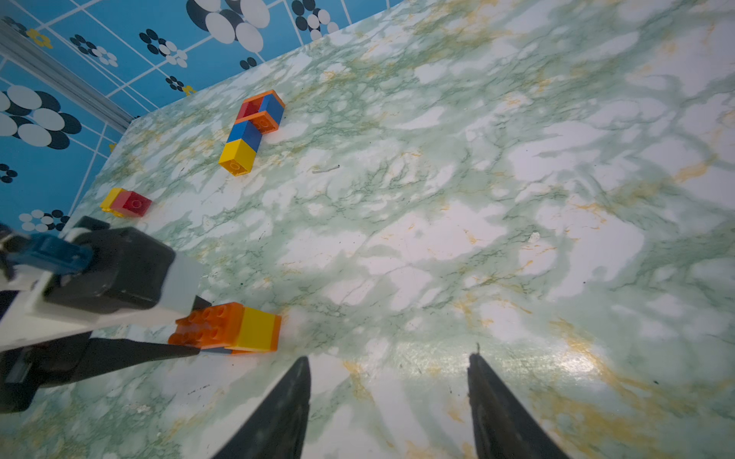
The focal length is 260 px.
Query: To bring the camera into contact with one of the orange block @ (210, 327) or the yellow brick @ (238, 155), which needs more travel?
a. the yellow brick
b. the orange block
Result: a. the yellow brick
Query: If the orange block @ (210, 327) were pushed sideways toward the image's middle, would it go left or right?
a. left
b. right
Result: b. right
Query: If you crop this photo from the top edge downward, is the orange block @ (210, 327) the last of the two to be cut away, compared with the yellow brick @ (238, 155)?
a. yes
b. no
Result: a. yes
